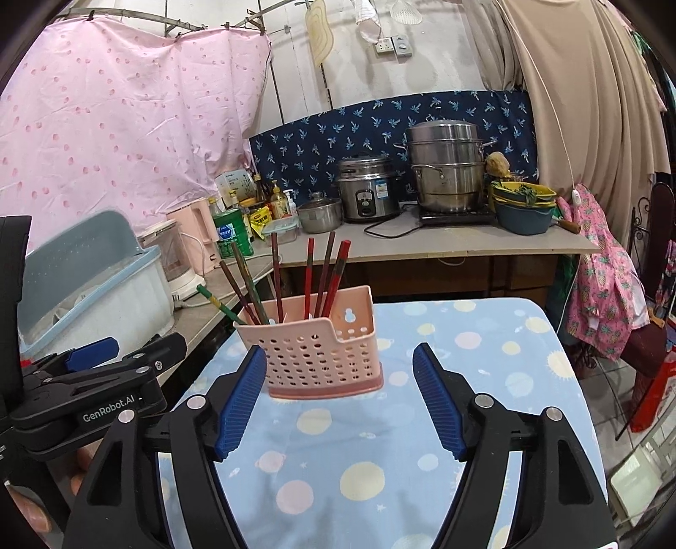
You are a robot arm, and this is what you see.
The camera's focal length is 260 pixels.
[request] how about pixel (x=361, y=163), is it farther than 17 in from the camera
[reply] Yep
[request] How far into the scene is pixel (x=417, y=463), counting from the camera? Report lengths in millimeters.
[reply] 246 mm
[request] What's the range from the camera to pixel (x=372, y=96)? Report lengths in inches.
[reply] 41.6 in
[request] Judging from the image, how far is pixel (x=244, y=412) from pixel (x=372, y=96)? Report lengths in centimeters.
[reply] 139.6 cm
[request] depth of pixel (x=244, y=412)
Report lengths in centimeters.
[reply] 8.5 cm
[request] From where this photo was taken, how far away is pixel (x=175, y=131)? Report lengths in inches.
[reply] 29.6 in
